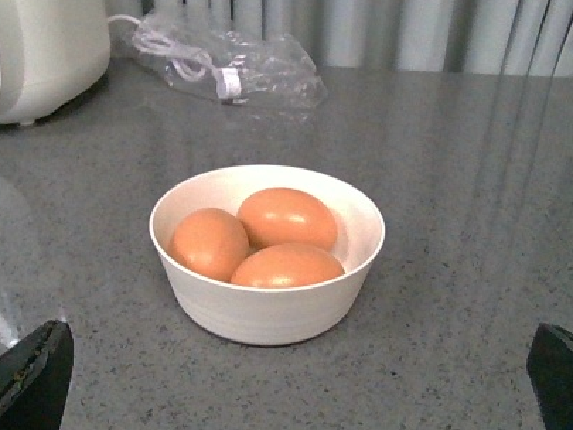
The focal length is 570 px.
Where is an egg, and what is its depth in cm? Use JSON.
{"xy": [280, 266], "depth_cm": 25.8}
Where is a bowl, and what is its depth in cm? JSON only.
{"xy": [249, 316], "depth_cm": 25.3}
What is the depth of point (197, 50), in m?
0.623
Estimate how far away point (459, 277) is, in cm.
32.3
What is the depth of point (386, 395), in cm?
24.7
